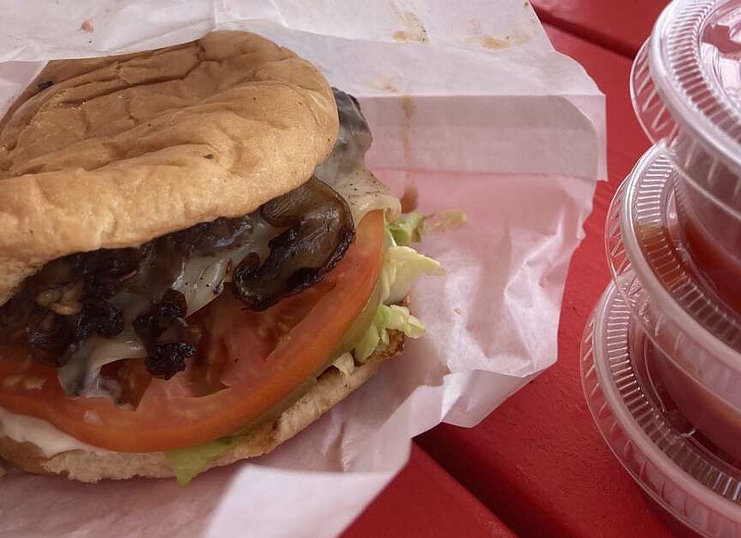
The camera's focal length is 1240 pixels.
- Determine the physical width of the sauteed mushroom located at (296, 245). Reply in plain English.
- Around 0.023 metres across.
- What's the depth to the sauteed mushroom located at (296, 245)? Reply in plain English.
- 0.317 metres or so.
